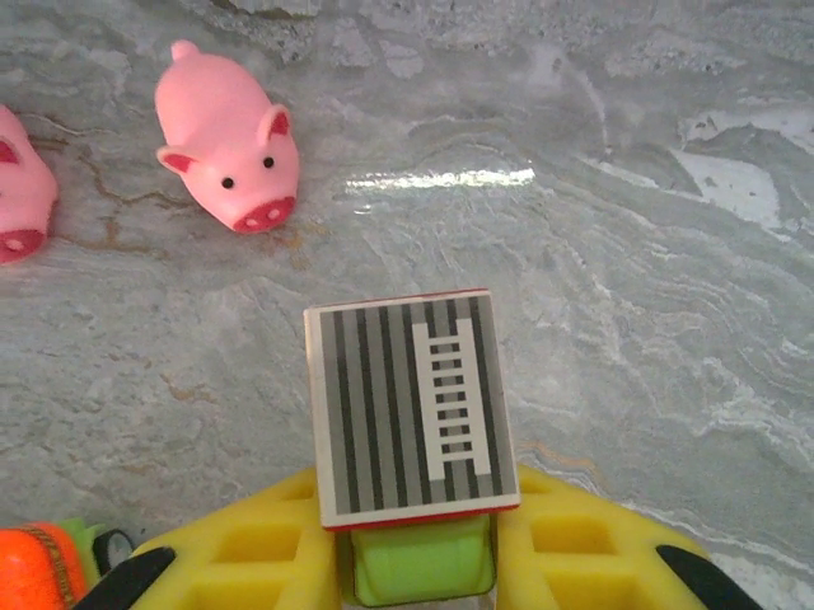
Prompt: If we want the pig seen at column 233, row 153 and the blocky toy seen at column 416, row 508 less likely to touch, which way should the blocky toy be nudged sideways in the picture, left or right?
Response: right

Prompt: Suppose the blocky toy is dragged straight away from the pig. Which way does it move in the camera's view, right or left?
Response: right

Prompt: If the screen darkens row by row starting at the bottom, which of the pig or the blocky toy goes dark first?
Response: the blocky toy

